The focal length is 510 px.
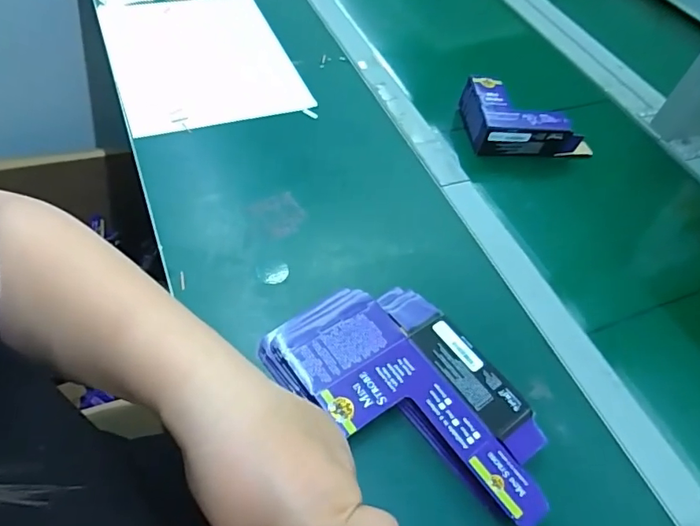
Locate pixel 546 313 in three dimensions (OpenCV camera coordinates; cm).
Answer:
(18.6, 4.8, 48.3)

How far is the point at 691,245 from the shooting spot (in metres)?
0.696

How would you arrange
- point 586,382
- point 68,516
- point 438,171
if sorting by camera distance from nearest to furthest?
point 68,516 → point 586,382 → point 438,171

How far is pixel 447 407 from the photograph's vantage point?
390 millimetres

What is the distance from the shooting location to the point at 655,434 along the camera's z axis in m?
0.417

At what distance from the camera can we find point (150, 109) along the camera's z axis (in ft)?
2.698

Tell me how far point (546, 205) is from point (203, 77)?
1.902 feet

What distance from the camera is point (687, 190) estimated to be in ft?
2.223

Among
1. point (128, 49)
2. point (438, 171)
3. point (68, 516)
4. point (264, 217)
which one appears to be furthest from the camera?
point (128, 49)

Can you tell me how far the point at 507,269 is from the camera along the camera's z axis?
1.677 ft

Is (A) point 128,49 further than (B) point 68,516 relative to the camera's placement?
Yes

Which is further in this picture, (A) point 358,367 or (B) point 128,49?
(B) point 128,49

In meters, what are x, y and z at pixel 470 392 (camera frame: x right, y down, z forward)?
(0.095, 0.102, 0.400)

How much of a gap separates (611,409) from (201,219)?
1.325 ft

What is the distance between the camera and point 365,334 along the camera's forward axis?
42.0cm

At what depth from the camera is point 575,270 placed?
806mm

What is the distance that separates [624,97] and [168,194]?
0.638 meters

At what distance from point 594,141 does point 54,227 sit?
0.691 meters

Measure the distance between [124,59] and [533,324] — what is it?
0.691 meters

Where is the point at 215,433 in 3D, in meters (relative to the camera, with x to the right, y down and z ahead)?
(-0.065, 0.082, 0.246)

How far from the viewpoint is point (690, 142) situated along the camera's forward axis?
667 mm

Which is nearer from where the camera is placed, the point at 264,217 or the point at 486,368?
the point at 486,368

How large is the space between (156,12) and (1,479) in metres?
0.702
